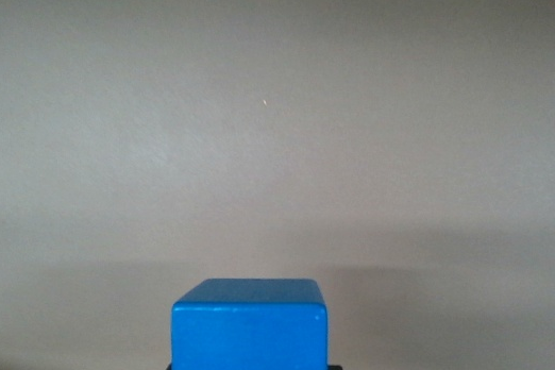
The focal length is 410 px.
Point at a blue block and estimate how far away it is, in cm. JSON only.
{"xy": [248, 336], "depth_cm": 12.9}
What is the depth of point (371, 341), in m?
0.313
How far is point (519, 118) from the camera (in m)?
0.287
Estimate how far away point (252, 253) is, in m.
0.312
